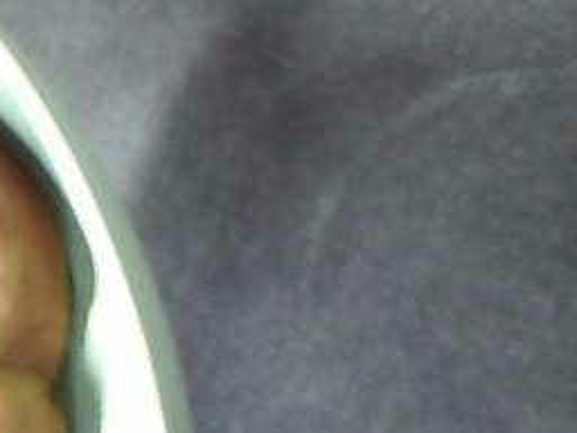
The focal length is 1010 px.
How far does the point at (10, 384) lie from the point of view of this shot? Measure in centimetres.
Its depth is about 15.8 centimetres.
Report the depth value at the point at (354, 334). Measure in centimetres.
Roughly 30.1 centimetres.
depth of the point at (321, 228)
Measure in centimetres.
31.5 centimetres, roughly.
